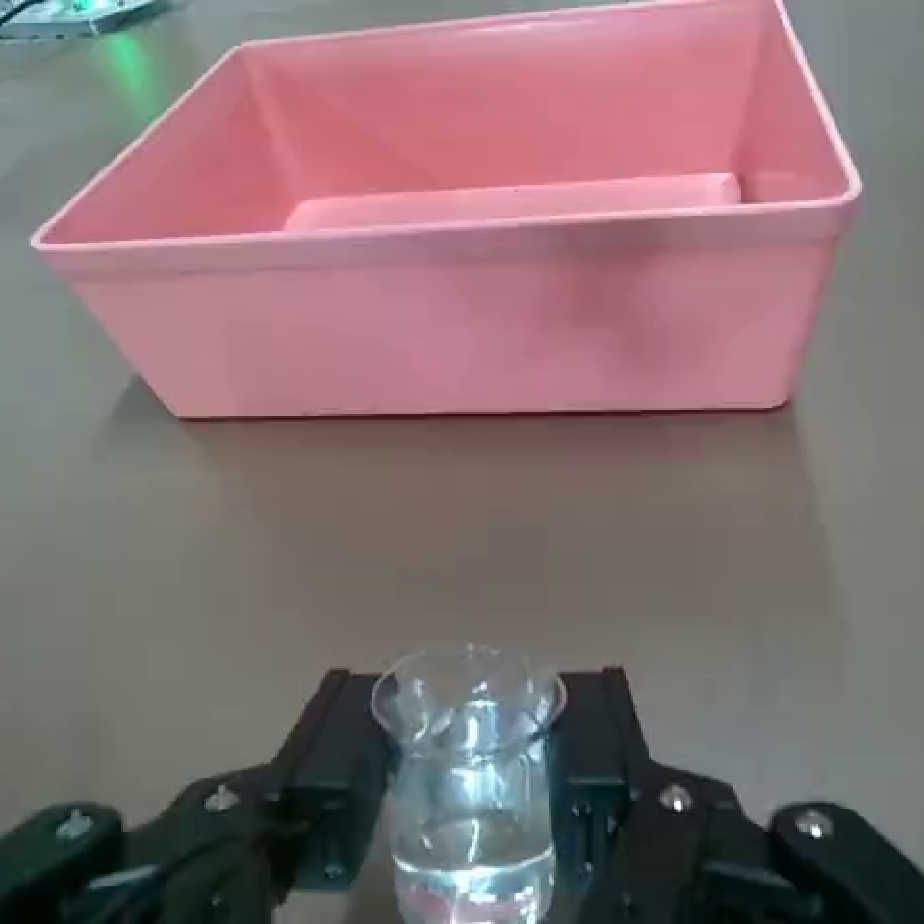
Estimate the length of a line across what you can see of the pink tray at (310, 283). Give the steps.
True span ≈ 31.5 cm
Edge pixels: (54, 216), (855, 201)
Span in the image = √((855 − 54)² + (216 − 201)²) = 801 px
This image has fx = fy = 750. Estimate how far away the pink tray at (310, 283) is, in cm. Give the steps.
Depth = focal length × true span ÷ span in the image = 750 × 31.5 ÷ 801 = 29.5 cm
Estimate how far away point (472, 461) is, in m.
0.328
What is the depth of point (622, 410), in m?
0.335
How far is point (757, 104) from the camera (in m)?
0.428
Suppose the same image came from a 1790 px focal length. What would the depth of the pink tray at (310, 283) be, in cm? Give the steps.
Depth = focal length × true span ÷ span in the image = 1790 × 31.5 ÷ 801 = 70.4 cm
